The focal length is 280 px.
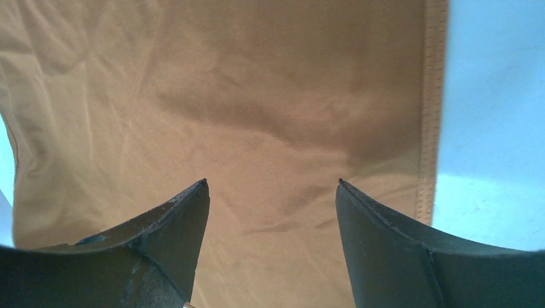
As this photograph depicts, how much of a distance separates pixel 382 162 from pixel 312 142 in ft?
0.134

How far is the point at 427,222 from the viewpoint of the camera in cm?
15.3

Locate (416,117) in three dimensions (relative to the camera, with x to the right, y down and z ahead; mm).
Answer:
(67, -17, 131)

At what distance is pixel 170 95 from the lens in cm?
20.2

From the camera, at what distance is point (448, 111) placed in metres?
0.124

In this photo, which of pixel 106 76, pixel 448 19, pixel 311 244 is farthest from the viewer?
pixel 106 76

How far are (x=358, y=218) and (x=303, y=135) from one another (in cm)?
6.8

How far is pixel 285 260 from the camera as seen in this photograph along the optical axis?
22.5 centimetres

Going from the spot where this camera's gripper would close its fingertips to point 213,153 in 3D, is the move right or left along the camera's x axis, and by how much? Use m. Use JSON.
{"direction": "left", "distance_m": 0.044}

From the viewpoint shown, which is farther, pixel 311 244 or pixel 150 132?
pixel 150 132

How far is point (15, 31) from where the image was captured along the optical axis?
10.31 inches

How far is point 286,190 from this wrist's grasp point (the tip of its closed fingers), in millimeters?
43

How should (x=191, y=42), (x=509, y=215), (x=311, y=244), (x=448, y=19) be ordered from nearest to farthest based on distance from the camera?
(x=448, y=19)
(x=509, y=215)
(x=191, y=42)
(x=311, y=244)

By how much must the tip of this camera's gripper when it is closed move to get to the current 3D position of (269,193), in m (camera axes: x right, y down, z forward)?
(-0.002, 0.011, 0.050)

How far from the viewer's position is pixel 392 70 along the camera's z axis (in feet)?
0.418

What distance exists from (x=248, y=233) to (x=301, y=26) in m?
0.165

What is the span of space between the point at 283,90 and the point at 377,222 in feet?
0.308

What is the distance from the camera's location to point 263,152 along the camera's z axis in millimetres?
185

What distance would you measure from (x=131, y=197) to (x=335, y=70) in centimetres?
26.4

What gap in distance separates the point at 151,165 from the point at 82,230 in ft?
0.736

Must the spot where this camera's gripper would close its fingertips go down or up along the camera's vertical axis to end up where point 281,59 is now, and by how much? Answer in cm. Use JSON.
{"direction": "up", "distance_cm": 6.8}

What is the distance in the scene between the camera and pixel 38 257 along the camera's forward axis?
0.042 m

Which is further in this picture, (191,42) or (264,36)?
(191,42)

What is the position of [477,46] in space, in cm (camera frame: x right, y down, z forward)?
(8.1, -4.3, 10.9)

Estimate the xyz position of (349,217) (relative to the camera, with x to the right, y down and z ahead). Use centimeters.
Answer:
(3.3, 2.8, 12.2)

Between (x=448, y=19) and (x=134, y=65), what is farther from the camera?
(x=134, y=65)

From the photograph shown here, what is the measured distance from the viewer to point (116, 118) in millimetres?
248
